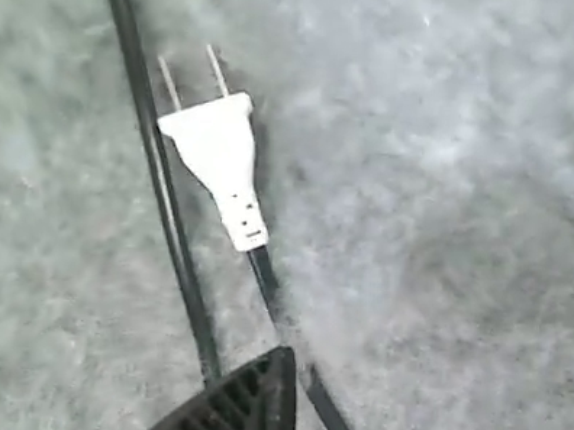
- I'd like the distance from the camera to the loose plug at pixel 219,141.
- Approximately 6.7 in
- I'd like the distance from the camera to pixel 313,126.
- Approximately 7.0 in
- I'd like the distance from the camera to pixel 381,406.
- Approximately 7.2 in
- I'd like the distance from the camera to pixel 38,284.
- Approximately 7.2 in
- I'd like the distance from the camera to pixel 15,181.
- Approximately 7.1 in
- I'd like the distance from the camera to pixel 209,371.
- Approximately 7.1 in
